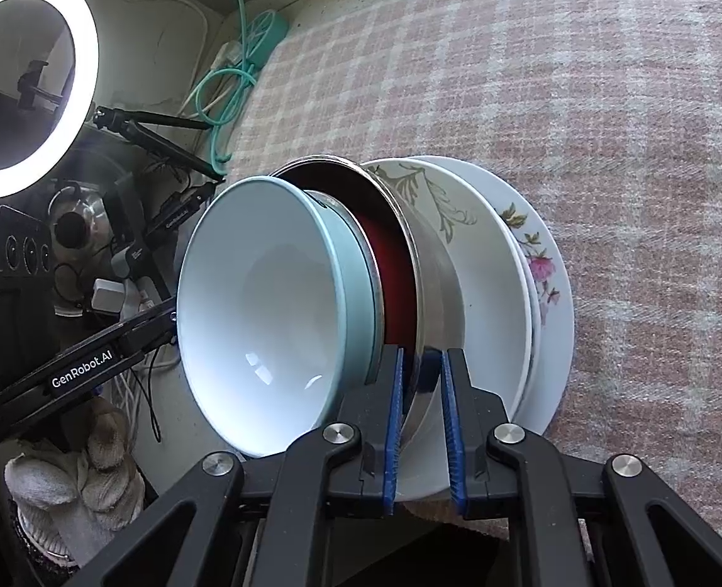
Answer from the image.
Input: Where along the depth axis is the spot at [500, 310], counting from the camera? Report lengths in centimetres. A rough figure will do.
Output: 16
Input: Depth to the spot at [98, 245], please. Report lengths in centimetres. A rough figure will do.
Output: 59
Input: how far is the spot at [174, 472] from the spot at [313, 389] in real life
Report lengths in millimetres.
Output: 490
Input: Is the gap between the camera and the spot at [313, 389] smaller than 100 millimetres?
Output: no
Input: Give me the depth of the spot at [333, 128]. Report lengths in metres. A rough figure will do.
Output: 0.31
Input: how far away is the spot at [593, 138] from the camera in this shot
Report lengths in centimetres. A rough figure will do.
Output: 18
